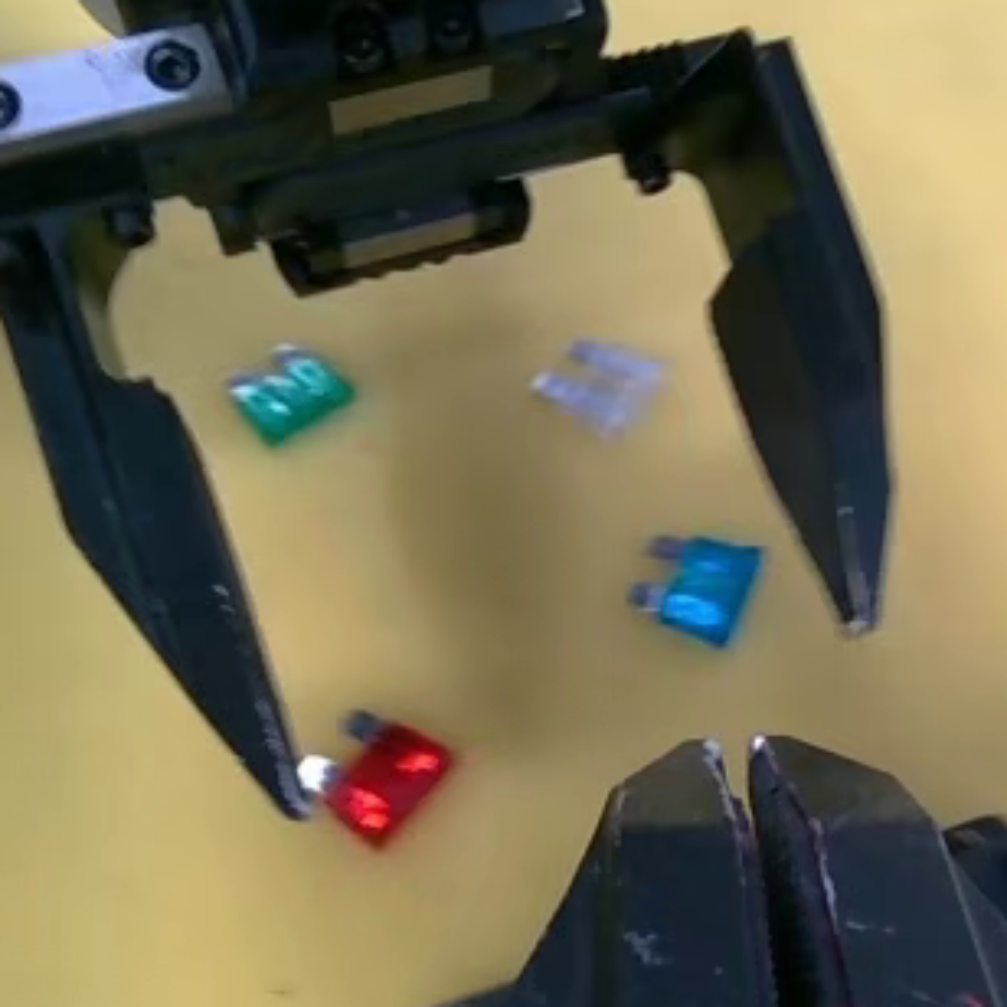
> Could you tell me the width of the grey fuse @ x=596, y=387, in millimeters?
19 mm.
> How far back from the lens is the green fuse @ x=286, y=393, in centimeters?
22.7 cm.
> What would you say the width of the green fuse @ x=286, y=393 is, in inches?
0.7 in.
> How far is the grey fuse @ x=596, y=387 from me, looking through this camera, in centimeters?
23.6 cm.
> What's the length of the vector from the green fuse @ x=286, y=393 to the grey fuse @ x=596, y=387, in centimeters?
5.6 cm.
